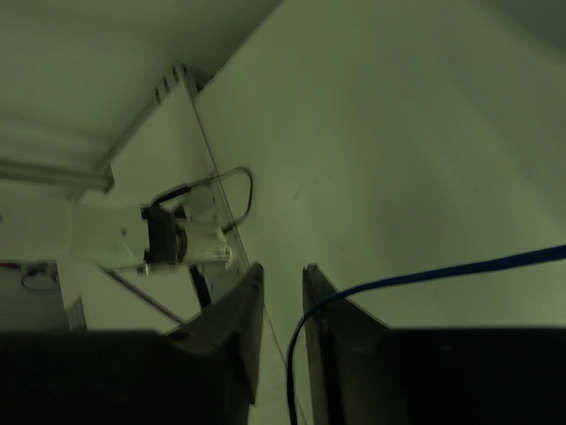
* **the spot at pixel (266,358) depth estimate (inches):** 18.3
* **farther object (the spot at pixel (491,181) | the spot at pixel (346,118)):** spot at pixel (346,118)
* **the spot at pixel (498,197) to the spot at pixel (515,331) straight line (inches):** 13.3
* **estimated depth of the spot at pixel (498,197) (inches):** 12.7
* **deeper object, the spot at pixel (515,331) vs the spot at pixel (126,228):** spot at pixel (126,228)
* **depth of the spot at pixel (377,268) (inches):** 15.3
